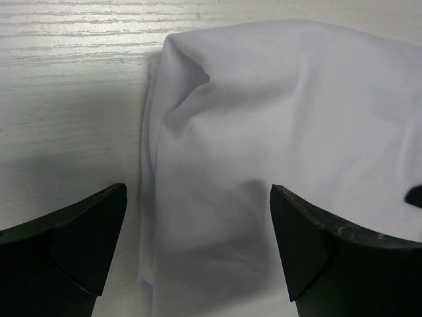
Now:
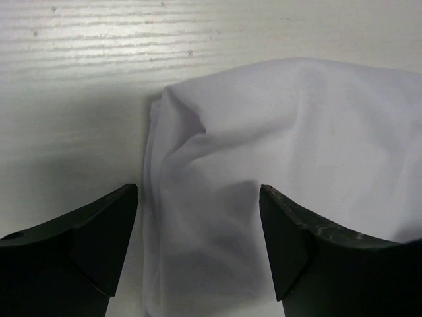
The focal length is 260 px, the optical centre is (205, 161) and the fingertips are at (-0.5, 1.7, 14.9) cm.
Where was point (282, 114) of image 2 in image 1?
[285, 77]
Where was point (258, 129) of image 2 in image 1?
[259, 90]
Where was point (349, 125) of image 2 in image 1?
[352, 93]
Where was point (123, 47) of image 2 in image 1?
[130, 5]
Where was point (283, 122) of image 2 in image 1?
[286, 85]
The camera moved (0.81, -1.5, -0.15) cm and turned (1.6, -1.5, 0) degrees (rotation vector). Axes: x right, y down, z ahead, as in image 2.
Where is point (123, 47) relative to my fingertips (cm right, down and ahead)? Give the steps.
Same point in image 1: (130, 5)
Lens distortion: small
Corrected for the turn = (130, 5) rotated by (-1.6, 1.5, 0) degrees = (138, 16)
Disparity in y = 16 - 47 = -31 px
Pixels from centre = 16 - 161 = -145 px
Depth = (focal length * move down - pixels from centre * move ahead) / disparity = (260 * (-1.5) - (-145) * (-0.15)) / (-31) = (-390 - 21.75) / (-31) = -411.75 / (-31) = 13.3 cm
Right of the camera = (x - centre x) * depth / focal length = (123 - 205) * 13.3 / 260 = -4.2 cm
Down from the camera = (y - centre y) * depth / focal length = (47 - 161) * 13.3 / 260 = -5.8 cm
Offset = (right, down, depth) - fingertips = (-4.2, -5.8, 13.3) - (-0.5, 1.7, 14.9) = (-3.7, -7.5, -1.6) cm
If I closed now, would that point be between the fingertips? no
